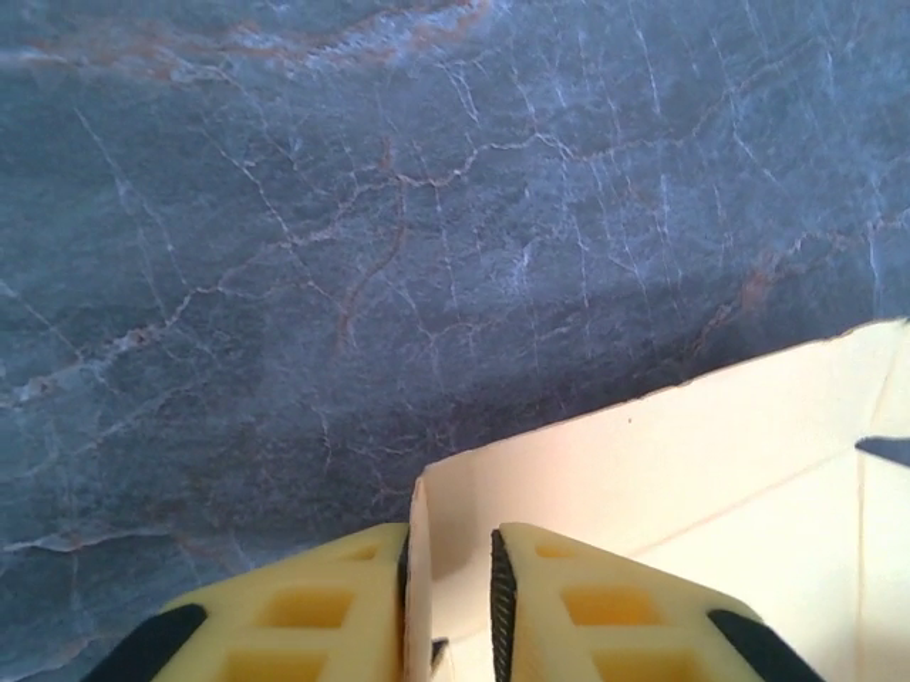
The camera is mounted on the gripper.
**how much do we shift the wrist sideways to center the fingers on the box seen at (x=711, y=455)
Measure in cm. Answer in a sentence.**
The lateral shift required before the jaws line up with the box seen at (x=711, y=455) is 7 centimeters right.

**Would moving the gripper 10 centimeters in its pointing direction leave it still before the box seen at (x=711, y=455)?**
no

